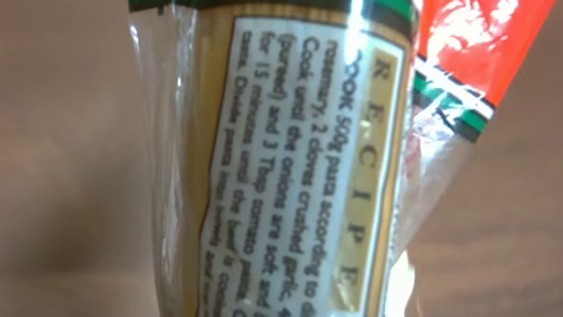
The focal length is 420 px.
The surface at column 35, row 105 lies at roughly 0.38m from the camera.
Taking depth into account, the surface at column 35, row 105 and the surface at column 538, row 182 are 0.58m apart.
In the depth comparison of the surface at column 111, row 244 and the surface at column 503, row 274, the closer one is the surface at column 111, row 244.
